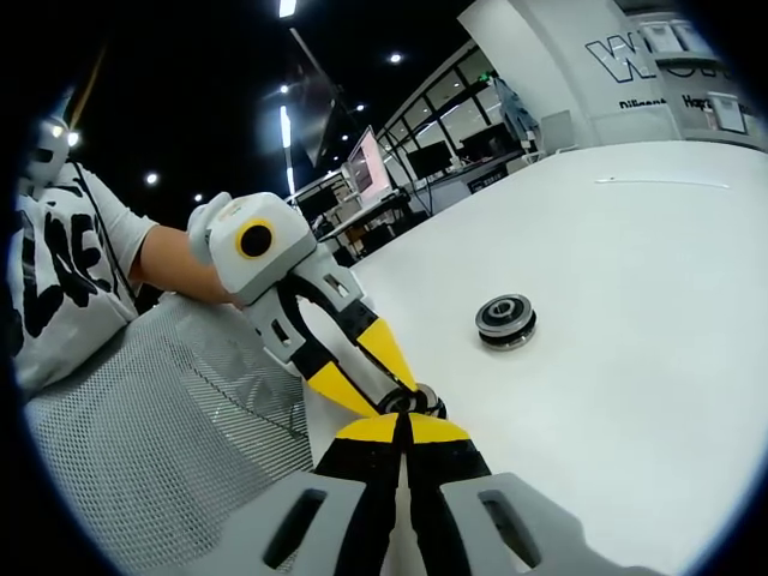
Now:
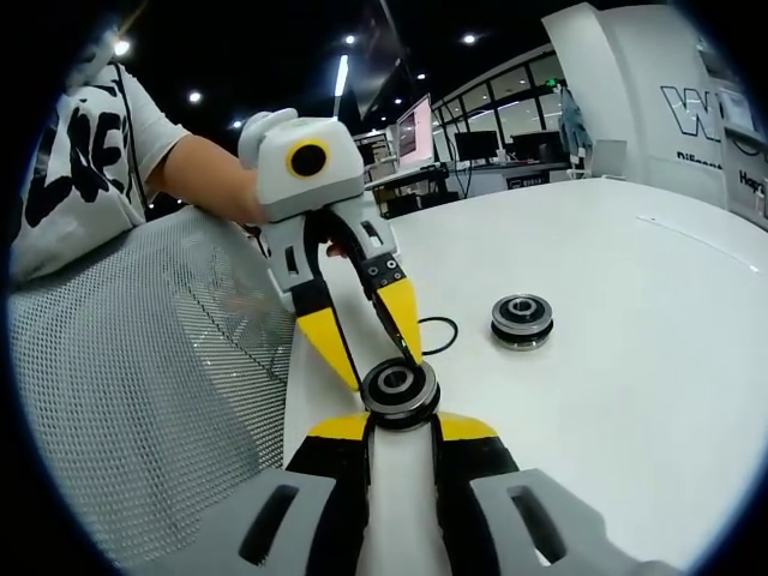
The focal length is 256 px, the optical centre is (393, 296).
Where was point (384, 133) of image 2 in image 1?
[340, 172]
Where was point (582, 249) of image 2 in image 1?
[550, 232]
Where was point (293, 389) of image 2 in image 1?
[316, 438]
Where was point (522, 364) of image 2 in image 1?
[515, 361]
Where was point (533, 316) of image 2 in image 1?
[514, 314]
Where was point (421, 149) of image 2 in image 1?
[377, 180]
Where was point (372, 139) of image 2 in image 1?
[330, 181]
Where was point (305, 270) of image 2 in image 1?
[296, 336]
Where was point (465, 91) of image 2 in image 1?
[405, 111]
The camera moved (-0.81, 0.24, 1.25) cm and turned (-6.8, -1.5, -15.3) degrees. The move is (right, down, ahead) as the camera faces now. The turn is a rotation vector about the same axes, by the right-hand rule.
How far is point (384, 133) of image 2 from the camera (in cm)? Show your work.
In image 1: (340, 172)
Lens distortion: too large to triangulate
Estimated depth ≈ 353.8 cm
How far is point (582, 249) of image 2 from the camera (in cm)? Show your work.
In image 1: (550, 232)
Lens distortion: too large to triangulate
Estimated depth ≈ 24.5 cm
